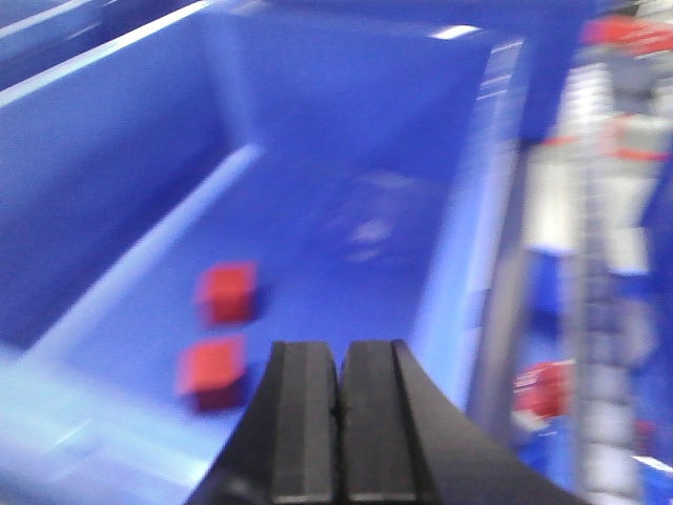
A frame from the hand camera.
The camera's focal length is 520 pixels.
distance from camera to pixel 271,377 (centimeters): 10.1
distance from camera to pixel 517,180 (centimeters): 58.9
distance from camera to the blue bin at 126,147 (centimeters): 49.7
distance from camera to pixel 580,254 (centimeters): 54.3
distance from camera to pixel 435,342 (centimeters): 21.4
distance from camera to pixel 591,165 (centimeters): 67.2
